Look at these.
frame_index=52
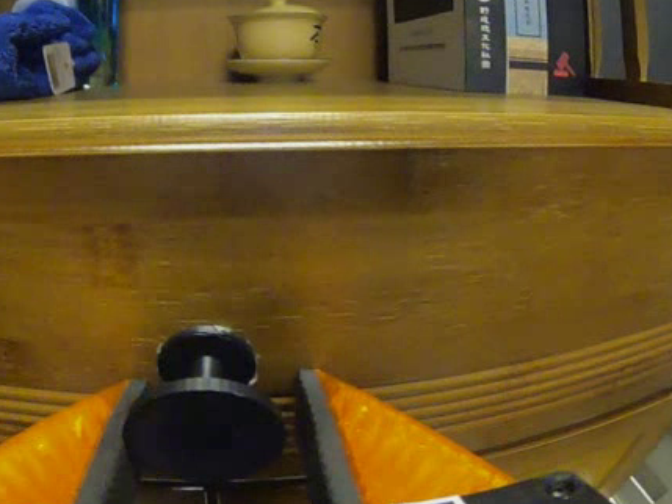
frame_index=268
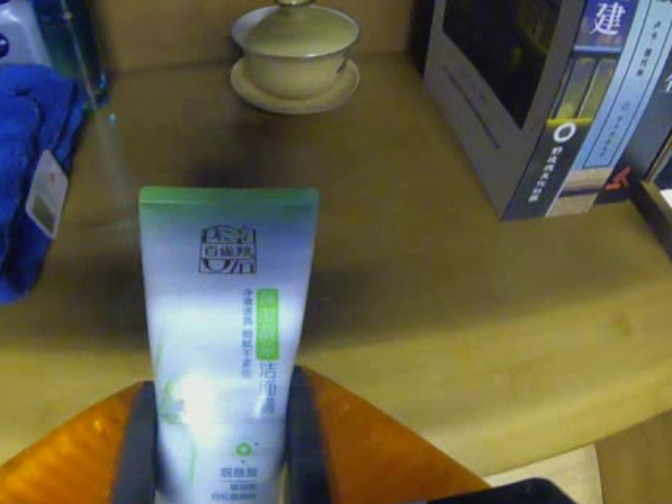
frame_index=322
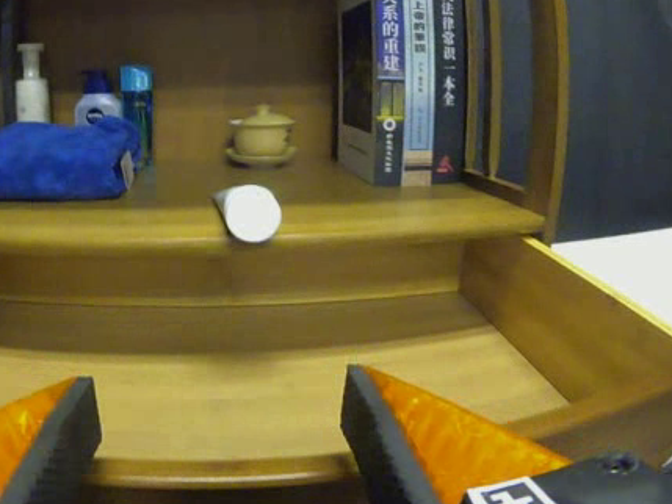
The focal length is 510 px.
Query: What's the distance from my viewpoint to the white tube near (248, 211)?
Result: About 352 mm.
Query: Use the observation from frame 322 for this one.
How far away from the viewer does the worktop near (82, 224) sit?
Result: About 409 mm.
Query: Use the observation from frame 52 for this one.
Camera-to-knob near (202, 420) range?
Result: About 127 mm.
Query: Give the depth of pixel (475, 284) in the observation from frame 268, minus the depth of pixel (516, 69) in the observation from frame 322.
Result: -667 mm.
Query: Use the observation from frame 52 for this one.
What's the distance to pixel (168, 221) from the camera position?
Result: About 148 mm.
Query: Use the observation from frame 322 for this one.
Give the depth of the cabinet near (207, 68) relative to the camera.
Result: About 691 mm.
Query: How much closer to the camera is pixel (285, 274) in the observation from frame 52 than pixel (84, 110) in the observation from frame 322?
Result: 452 mm.
